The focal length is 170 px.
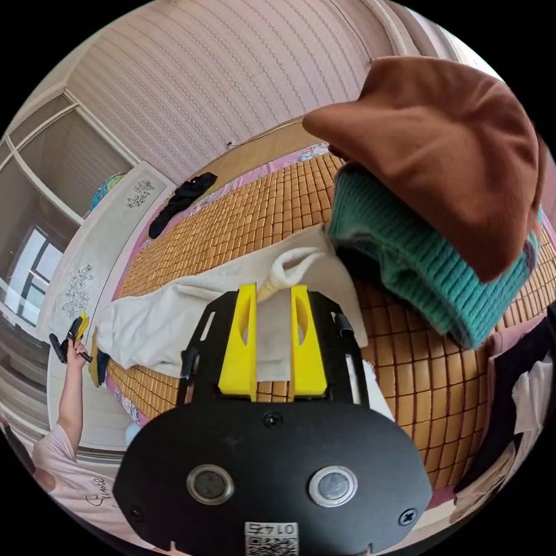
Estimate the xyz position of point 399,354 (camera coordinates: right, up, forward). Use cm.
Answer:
(16.1, -9.8, 18.0)

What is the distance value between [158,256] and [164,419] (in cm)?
94.0

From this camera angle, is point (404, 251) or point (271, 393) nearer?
point (404, 251)

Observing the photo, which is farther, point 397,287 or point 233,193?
point 233,193

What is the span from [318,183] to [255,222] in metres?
0.21

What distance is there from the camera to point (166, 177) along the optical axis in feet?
5.17

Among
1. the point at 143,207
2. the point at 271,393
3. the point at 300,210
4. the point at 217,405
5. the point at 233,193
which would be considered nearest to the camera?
the point at 217,405

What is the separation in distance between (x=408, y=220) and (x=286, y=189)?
17.38 inches

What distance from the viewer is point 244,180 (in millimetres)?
696

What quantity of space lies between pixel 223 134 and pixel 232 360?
1913mm

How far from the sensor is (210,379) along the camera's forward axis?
58 millimetres

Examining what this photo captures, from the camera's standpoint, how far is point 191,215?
791 mm

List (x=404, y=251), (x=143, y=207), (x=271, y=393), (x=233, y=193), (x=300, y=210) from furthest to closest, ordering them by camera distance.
1. (x=143, y=207)
2. (x=233, y=193)
3. (x=300, y=210)
4. (x=271, y=393)
5. (x=404, y=251)

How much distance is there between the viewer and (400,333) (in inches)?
7.55

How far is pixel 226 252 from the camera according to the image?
1.493 feet

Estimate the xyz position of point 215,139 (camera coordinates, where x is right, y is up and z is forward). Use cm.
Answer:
(-59.8, 135.1, 130.5)

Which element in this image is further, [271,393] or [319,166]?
[319,166]

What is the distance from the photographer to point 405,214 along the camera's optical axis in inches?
4.54

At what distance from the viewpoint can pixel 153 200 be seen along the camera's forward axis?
1.42m

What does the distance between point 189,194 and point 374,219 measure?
3.644 ft

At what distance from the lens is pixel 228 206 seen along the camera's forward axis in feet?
2.02

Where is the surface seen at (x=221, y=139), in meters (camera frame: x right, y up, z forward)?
(-0.537, 1.347, 1.314)

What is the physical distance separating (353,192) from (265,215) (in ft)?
1.09
